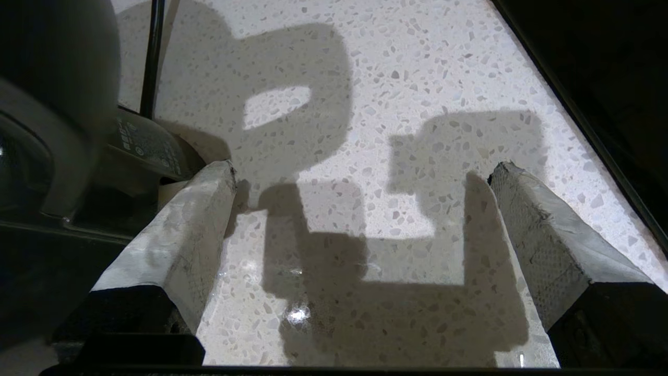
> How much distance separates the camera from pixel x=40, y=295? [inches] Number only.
3.5
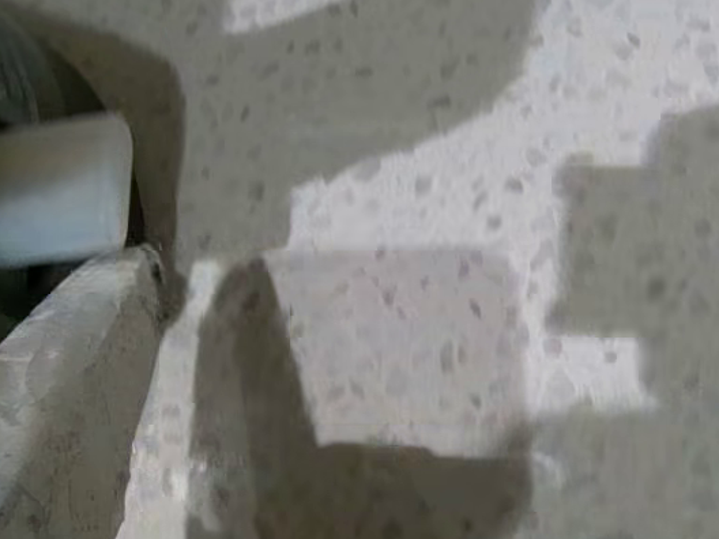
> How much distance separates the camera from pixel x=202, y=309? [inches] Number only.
6.2
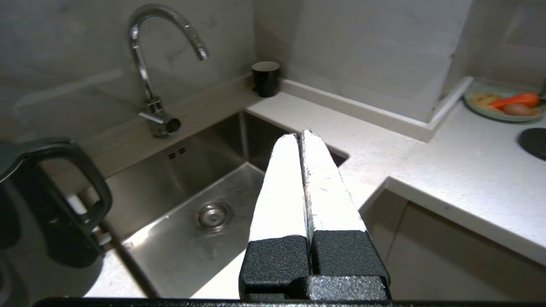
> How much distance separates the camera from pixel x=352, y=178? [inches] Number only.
24.0
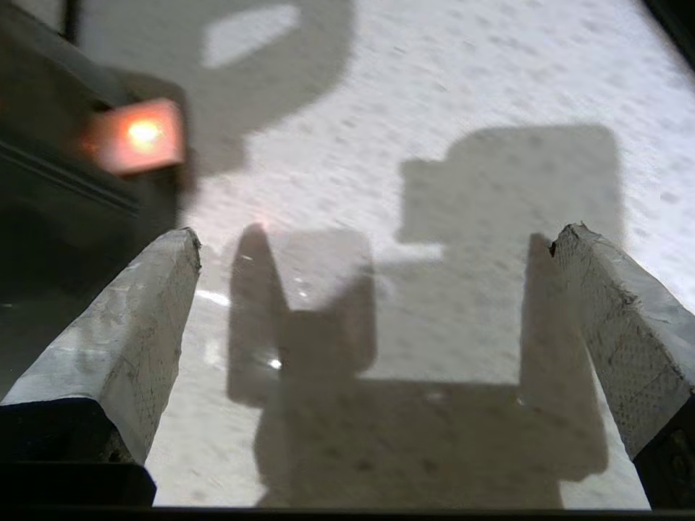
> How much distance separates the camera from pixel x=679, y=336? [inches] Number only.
3.3
